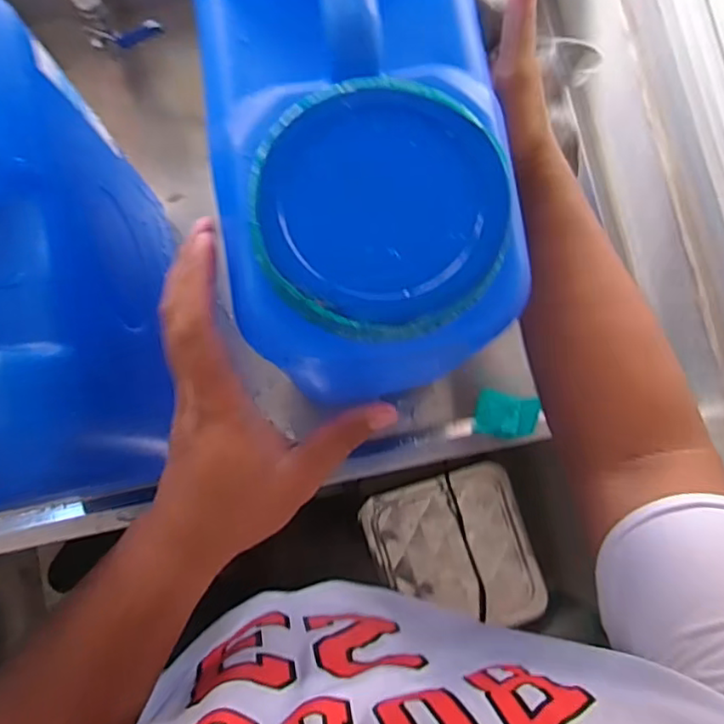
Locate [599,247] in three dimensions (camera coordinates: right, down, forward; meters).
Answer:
(0.171, -0.082, 0.443)

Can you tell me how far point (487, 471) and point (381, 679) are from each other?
2.499 ft

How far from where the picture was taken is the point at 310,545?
139.0 centimetres

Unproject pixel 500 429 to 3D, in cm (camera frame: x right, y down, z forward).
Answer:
(15.1, 7.3, 66.8)

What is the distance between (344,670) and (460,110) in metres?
0.33

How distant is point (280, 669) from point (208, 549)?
0.11 metres

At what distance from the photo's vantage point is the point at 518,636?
434 millimetres

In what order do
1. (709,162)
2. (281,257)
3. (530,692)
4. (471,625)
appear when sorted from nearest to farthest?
1. (281,257)
2. (530,692)
3. (471,625)
4. (709,162)

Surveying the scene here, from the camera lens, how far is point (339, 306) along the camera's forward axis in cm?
27.8

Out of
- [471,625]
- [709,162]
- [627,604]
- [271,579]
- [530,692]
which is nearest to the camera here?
[530,692]

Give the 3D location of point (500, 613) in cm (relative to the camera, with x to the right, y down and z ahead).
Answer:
(24.2, 44.1, 107.9)

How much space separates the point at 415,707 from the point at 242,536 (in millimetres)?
129

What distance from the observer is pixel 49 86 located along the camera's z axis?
412 millimetres

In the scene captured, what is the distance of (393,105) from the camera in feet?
0.95

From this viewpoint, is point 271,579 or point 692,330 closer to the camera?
point 692,330

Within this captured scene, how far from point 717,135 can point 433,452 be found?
1.380ft

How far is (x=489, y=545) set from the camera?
3.591 feet

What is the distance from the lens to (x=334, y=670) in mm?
386

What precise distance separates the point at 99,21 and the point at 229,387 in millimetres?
551

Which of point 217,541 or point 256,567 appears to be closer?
point 217,541

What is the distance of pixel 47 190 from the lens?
0.38m

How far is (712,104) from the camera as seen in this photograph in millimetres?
563
